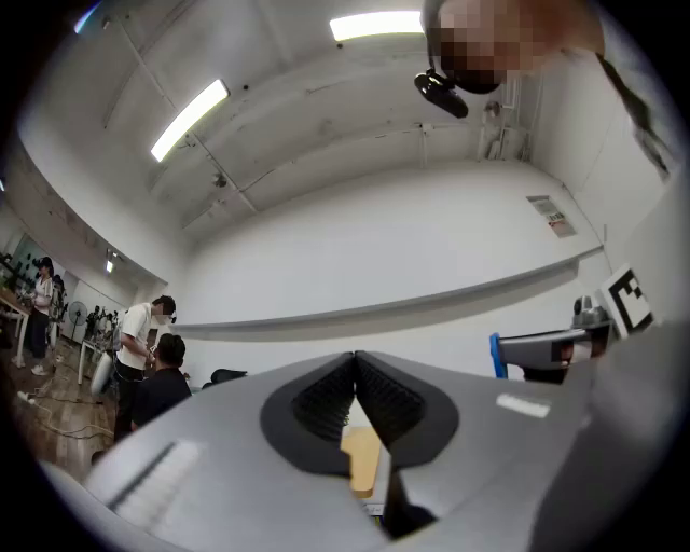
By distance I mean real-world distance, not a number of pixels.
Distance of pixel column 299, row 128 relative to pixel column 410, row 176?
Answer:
About 1.32 metres
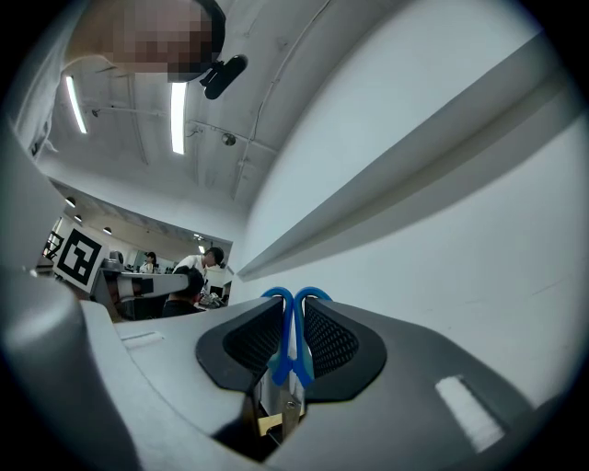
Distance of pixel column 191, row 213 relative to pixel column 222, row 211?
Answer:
About 0.64 metres
